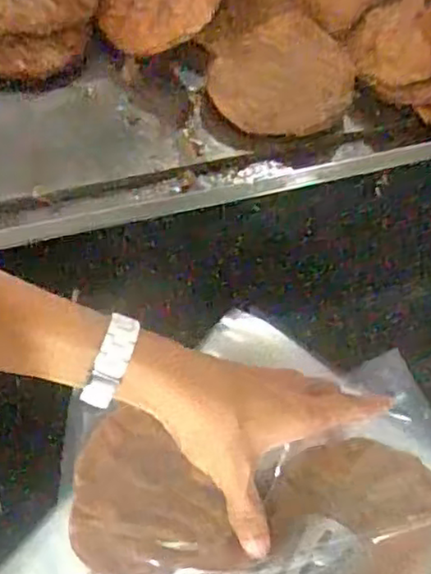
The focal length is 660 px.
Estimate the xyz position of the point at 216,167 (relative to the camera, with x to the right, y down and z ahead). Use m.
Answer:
(-0.001, -0.088, 0.522)

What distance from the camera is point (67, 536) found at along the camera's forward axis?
1.196 ft

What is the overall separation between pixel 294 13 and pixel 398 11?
8.5 cm

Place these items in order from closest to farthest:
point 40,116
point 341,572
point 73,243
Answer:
point 341,572
point 73,243
point 40,116

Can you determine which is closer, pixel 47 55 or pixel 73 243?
pixel 73 243

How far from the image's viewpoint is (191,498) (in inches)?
14.59

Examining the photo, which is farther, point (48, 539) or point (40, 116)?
point (40, 116)

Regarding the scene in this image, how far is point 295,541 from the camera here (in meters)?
0.36

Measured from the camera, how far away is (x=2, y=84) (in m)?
0.53

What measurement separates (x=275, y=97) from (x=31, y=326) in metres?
0.32

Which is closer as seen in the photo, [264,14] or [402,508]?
[402,508]

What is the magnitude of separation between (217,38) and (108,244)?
213 millimetres

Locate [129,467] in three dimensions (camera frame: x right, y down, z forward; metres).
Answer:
(-0.052, 0.110, 0.385)

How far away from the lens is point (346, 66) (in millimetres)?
562

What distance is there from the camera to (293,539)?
1.181 feet

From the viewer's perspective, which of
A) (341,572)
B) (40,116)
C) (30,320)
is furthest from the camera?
(40,116)

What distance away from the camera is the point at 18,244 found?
42.2 centimetres

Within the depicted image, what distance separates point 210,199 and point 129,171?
0.273 feet

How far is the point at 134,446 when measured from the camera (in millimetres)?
395

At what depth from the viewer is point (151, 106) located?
0.54 meters

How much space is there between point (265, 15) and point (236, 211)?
189mm

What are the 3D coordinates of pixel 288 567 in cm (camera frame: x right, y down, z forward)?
(4.0, 15.0, 34.1)
